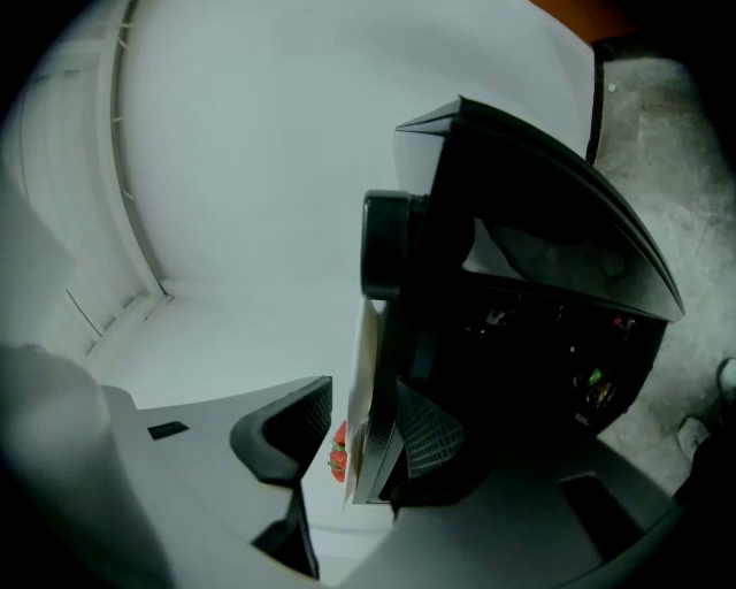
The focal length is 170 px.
Judging by eye, the point at [336, 261] is 30.1 inches from the camera.
The camera is separated from the point at [336, 228] by 26.7 inches.
The point at [290, 190] lies at roughly 23.2 inches from the camera.
The point at [273, 356] is at a depth of 29.8 inches.
